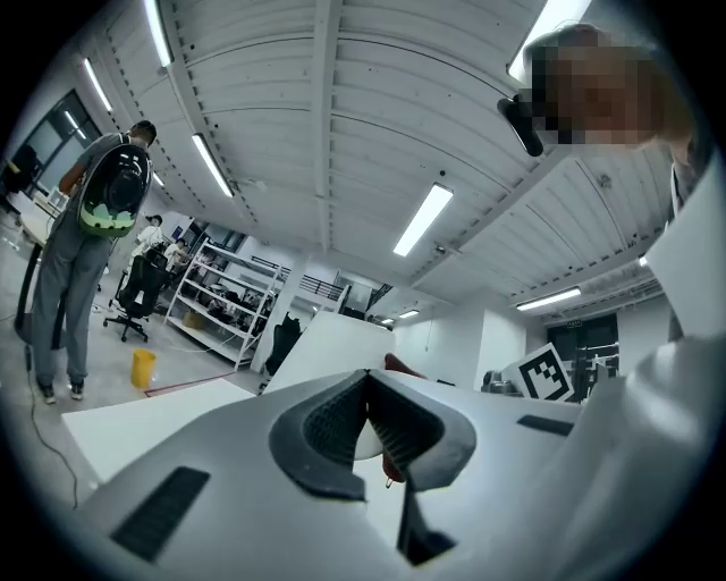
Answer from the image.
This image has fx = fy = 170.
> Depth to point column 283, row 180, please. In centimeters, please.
About 222.2 cm.
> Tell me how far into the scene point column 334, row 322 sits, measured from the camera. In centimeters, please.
23.7 cm.
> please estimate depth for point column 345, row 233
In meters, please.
Estimated at 3.058 m.
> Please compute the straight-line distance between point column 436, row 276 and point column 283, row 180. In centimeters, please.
They're about 321.9 cm apart.
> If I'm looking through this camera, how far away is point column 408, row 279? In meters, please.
The depth is 3.759 m.
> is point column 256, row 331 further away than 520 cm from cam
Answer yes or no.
no
